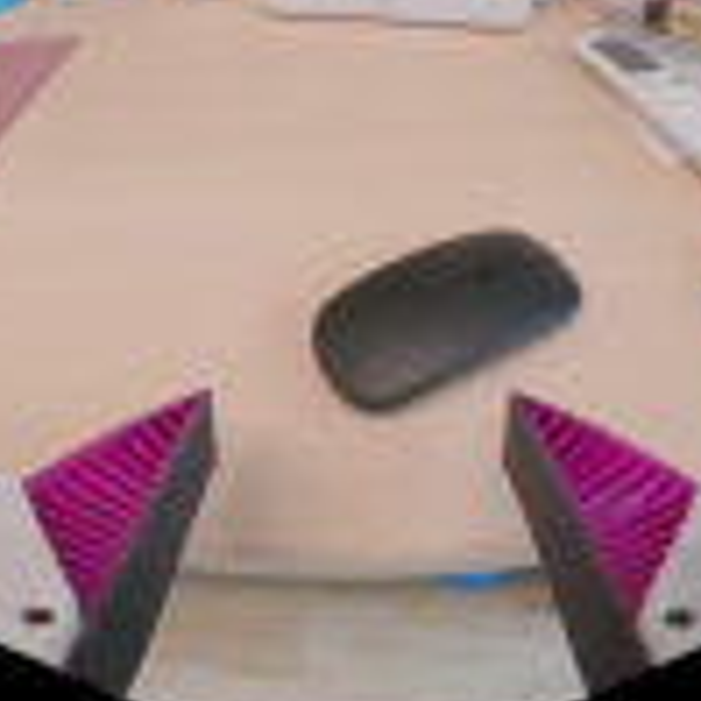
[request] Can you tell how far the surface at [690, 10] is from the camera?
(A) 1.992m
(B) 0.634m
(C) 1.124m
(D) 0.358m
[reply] D
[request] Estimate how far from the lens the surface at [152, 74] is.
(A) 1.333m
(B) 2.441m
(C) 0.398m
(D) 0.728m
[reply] C
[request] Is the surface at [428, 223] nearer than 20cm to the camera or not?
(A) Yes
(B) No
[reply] B
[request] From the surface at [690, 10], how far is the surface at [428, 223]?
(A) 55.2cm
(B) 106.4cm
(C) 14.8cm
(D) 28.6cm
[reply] D
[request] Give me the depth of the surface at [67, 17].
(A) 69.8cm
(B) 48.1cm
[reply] B
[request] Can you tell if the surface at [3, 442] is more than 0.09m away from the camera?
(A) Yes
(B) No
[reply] A
